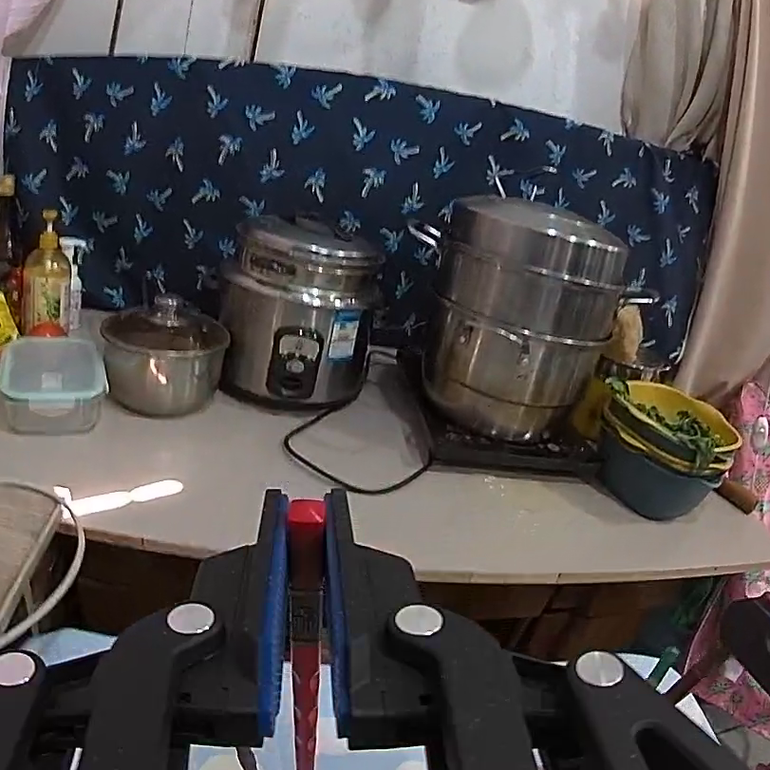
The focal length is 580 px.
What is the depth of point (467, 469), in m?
0.81
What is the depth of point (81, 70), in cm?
95.0
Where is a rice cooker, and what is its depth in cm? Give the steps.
Location: (301, 300)
Edge pixels: (221, 306), (371, 316)
Apparent span = √((371 - 221)² + (316 - 306)²) = 150 px
True span ≈ 22.7 cm
Depth = focal length × true span / apparent span = 580 × 22.7 / 150 = 87.8 cm
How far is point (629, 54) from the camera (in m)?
1.05
